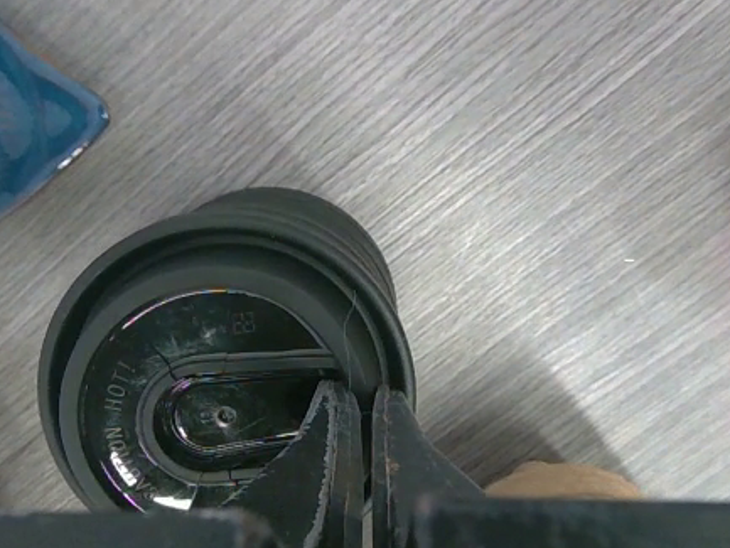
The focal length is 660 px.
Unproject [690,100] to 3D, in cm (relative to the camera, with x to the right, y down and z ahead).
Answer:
(11.0, -5.9, 22.4)

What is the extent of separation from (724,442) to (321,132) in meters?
0.193

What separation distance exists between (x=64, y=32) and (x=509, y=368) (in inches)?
7.52

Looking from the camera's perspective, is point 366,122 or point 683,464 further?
point 683,464

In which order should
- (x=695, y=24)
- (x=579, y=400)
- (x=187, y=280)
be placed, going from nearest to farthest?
1. (x=187, y=280)
2. (x=695, y=24)
3. (x=579, y=400)

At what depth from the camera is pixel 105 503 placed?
142mm

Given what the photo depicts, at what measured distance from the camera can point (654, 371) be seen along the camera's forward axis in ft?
0.800

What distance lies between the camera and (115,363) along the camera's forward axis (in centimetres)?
13.9

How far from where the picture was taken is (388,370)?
0.151 metres

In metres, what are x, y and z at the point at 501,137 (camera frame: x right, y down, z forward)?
(0.046, -0.046, 0.227)

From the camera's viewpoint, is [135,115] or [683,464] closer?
[135,115]

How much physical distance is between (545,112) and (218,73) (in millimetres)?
110

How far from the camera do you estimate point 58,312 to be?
14.4cm

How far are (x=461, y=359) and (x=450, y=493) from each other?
0.162 meters

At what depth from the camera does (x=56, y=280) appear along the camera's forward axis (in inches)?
9.39

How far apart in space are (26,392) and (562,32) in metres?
0.230

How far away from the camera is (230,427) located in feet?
0.468

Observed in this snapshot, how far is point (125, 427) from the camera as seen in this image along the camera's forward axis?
0.462 ft

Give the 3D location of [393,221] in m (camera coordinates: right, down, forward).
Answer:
(0.010, -0.018, 0.233)

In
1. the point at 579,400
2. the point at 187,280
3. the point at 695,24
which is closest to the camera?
the point at 187,280

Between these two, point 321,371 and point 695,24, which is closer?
point 321,371

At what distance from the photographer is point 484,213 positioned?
232mm

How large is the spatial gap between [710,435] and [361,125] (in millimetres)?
177
